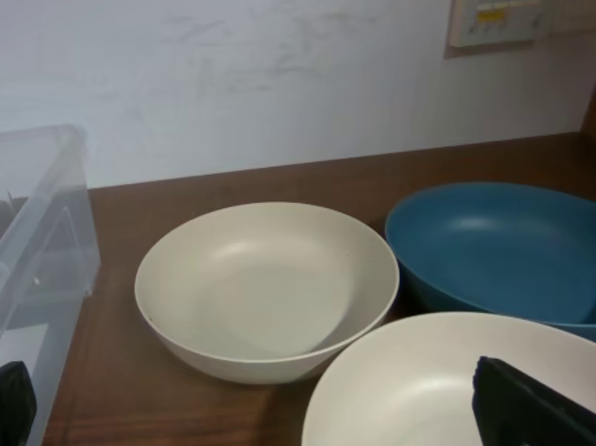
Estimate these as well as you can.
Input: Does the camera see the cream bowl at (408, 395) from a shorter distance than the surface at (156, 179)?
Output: Yes
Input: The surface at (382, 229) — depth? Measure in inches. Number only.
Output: 18.7
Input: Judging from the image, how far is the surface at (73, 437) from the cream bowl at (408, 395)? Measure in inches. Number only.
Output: 8.4
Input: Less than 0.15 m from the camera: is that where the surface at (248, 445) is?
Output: No
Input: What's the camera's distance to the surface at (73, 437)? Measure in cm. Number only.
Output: 26.2
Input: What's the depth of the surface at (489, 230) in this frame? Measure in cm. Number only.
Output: 44.7
